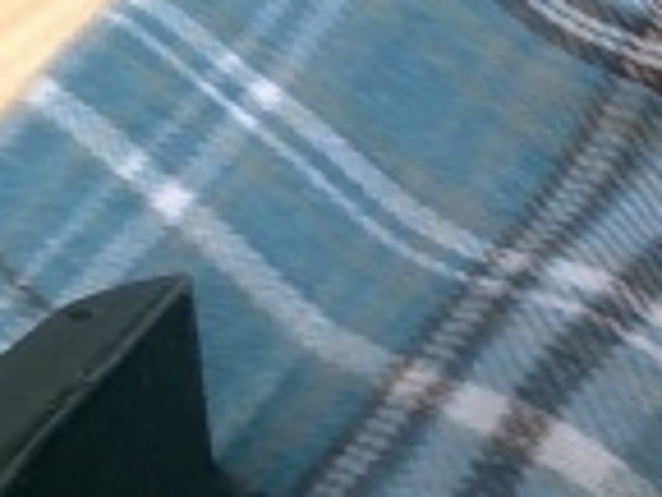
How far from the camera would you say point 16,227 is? About 10.9 centimeters
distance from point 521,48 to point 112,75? About 4.3 centimeters
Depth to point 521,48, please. About 9.8 centimeters
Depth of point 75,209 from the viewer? About 10.8 centimeters
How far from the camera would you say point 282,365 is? About 9.6 centimeters
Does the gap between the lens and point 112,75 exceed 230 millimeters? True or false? False
